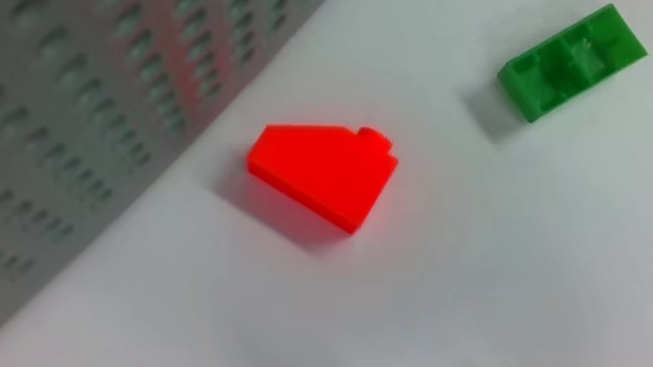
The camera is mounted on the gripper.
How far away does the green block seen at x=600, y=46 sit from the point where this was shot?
21 centimeters.
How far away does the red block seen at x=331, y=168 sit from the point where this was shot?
20 centimeters.
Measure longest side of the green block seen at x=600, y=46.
3 centimeters.
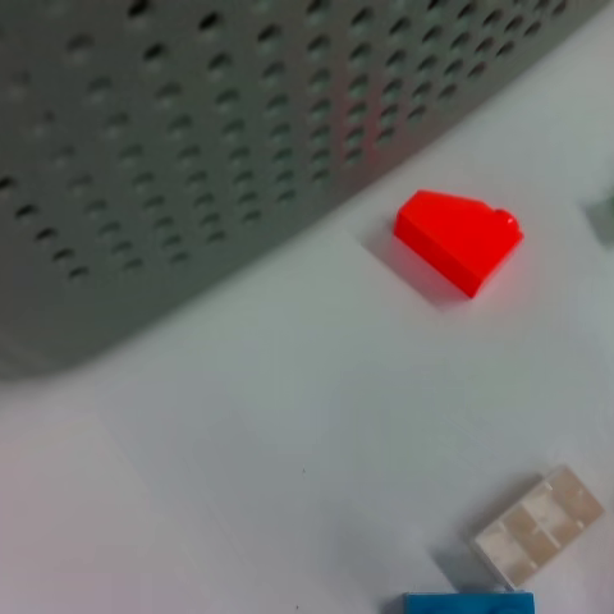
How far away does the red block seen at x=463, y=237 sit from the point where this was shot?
22 centimeters.
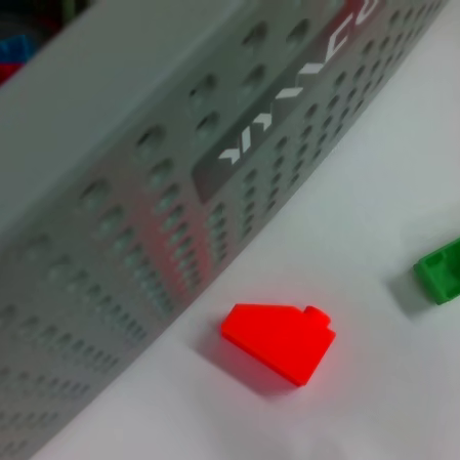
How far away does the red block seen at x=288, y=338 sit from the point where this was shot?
19 centimeters.
